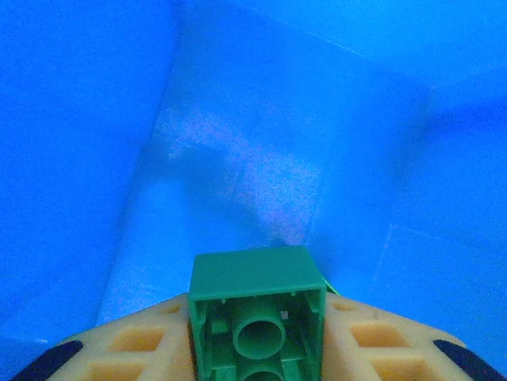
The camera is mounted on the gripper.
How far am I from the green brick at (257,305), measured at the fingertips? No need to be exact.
19 millimetres
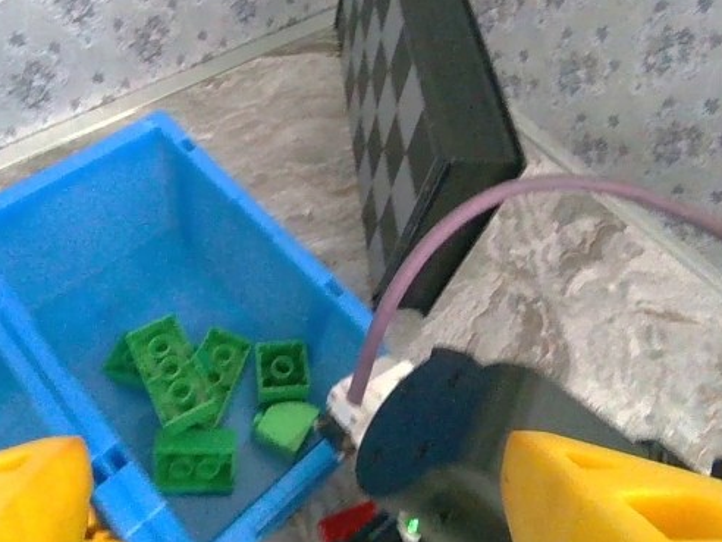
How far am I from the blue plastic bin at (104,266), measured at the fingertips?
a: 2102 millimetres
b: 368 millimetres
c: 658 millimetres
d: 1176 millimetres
b
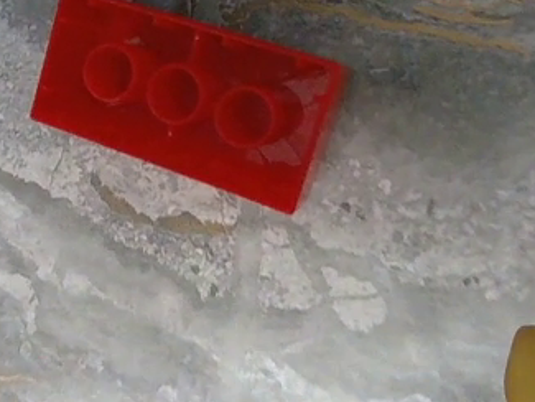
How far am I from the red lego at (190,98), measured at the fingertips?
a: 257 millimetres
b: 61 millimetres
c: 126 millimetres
b
